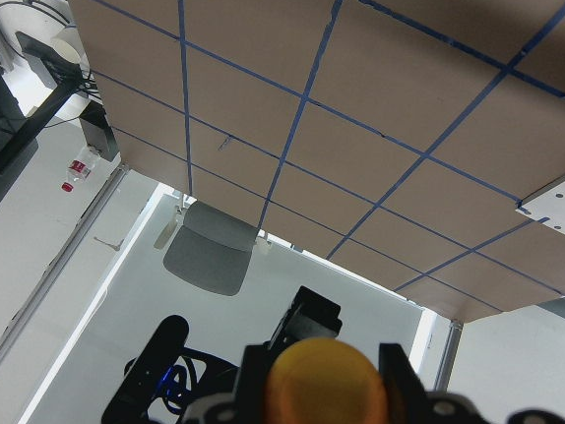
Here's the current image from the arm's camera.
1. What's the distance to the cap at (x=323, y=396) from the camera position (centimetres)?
13.9 centimetres
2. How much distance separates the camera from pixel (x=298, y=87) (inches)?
31.3 inches
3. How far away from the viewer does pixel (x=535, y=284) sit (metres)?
1.054 metres
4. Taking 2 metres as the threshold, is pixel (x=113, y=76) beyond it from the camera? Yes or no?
no
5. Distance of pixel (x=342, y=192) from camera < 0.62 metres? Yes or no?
no
